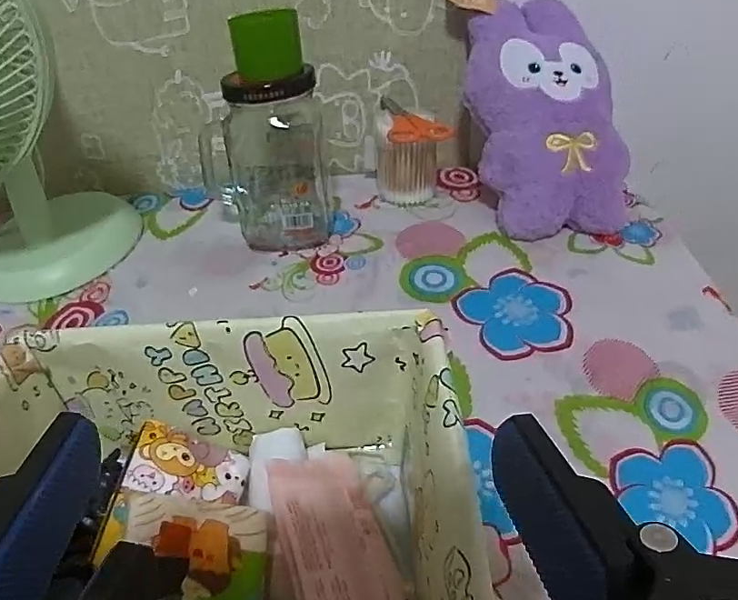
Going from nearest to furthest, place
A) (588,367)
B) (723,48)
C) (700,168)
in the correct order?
1. (588,367)
2. (723,48)
3. (700,168)

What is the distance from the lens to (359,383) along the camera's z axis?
0.24 meters

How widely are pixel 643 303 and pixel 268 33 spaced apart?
1.087ft

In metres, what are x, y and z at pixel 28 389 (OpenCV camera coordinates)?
(-0.155, 0.044, 0.222)

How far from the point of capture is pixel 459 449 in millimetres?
175

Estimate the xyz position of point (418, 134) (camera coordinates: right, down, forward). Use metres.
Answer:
(0.041, -0.131, 0.432)

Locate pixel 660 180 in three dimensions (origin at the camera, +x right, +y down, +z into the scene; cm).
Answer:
(35.0, -13.5, 59.2)

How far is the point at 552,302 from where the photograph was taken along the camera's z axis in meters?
0.38

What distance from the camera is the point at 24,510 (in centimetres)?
7.4

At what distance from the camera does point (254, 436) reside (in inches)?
9.96

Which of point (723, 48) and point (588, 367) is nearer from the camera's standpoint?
point (588, 367)

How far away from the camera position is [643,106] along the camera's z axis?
53.8cm

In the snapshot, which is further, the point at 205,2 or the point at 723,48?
the point at 723,48

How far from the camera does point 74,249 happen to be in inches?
17.16

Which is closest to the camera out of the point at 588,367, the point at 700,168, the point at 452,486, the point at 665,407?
the point at 452,486

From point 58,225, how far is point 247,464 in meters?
0.36

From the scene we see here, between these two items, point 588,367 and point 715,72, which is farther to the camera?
point 715,72

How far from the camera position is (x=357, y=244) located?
45.5 centimetres

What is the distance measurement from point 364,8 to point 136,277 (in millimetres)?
318

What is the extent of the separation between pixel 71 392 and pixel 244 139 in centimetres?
22.9

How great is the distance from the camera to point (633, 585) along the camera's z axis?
7.0cm

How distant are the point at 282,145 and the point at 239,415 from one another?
0.725 feet

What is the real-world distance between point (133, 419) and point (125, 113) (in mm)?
383
